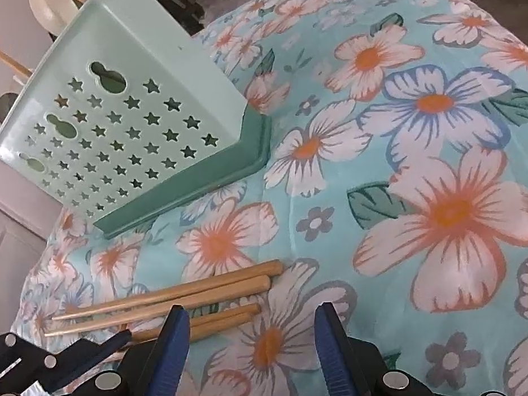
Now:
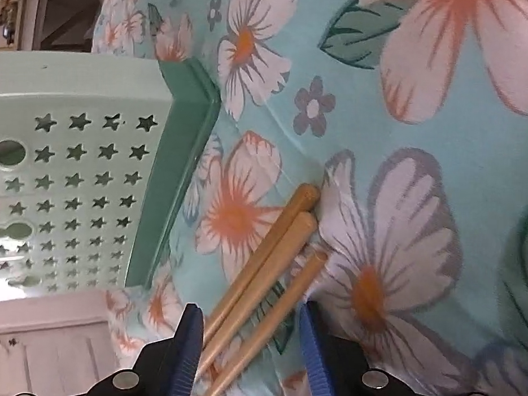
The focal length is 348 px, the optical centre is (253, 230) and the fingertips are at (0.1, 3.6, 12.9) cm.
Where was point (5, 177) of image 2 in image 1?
[94, 92]
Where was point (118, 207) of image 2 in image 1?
[142, 172]
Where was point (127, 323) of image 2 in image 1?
[73, 250]
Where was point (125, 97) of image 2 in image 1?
[213, 115]
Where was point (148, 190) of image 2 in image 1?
[171, 178]
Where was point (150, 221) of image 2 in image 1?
[152, 198]
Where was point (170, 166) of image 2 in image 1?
[197, 176]
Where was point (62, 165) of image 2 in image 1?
[136, 118]
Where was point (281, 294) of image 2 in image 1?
[213, 313]
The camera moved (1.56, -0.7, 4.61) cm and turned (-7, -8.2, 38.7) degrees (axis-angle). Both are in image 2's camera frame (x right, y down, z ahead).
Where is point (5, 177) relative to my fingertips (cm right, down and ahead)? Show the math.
Match in image 1: (94, 92)
Lens distortion: too large to triangulate
Depth by eye ≈ 13.8 cm
Right of the camera ≈ -12.2 cm
Down from the camera ≈ -2.6 cm
From the fingertips = (right, down, depth) - fingertips = (-12.2, -2.6, 13.8) - (0.1, 3.6, 12.9) = (-12.3, -6.2, 0.9) cm
Between the fingers? no
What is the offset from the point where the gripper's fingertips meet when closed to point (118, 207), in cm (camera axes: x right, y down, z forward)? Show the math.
Match in image 1: (142, 172)
Lens distortion: small
Corrected for the turn = (142, 172) rotated by (7, 8.2, -38.7) degrees = (165, 199)
Shift in x = 165 - 118 = 47 px
Pixels from centre = 165 - 253 = -88 px
Depth = (focal length * move right - pixels from centre * move ahead) / shift = (348 * 1.56 - (-88) * 4.61) / 47 = (542.88 - (-405.68)) / 47 = 948.56 / 47 = 20.2 cm
Right of the camera ≈ -8.3 cm
Down from the camera ≈ -1.4 cm
From the fingertips = (right, down, depth) - fingertips = (-8.3, -1.4, 20.2) - (0.1, 3.6, 12.9) = (-8.4, -5.0, 7.3) cm
Between the fingers? no
